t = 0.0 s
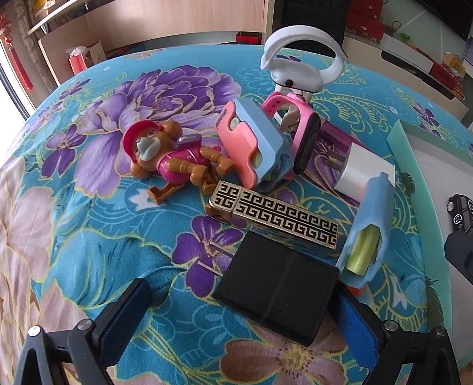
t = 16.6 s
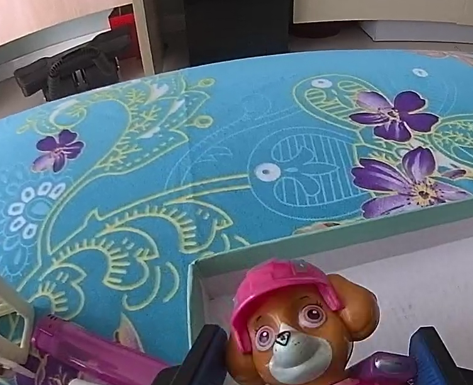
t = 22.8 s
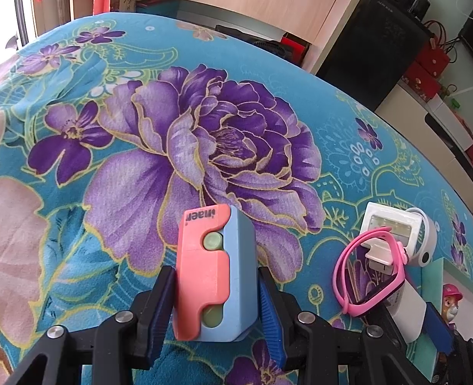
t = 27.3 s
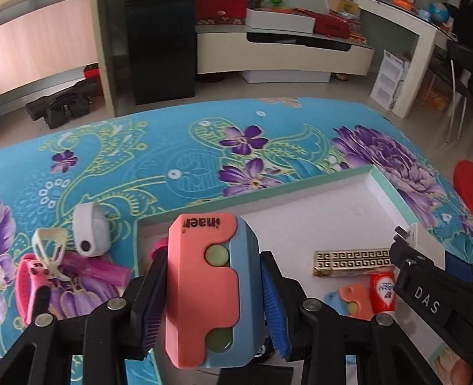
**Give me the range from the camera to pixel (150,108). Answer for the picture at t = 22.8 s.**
around 0.176 m

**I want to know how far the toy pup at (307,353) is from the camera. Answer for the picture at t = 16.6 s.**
around 0.092 m

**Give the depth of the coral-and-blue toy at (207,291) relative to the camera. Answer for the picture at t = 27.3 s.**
around 0.095 m

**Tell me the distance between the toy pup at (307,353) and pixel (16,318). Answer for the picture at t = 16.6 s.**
around 0.173 m

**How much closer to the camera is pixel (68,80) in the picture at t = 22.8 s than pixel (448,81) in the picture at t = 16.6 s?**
0.122 m

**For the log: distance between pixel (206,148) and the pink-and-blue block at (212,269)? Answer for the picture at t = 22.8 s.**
around 0.098 m

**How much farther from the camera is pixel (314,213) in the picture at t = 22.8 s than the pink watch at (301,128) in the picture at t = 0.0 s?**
0.046 m

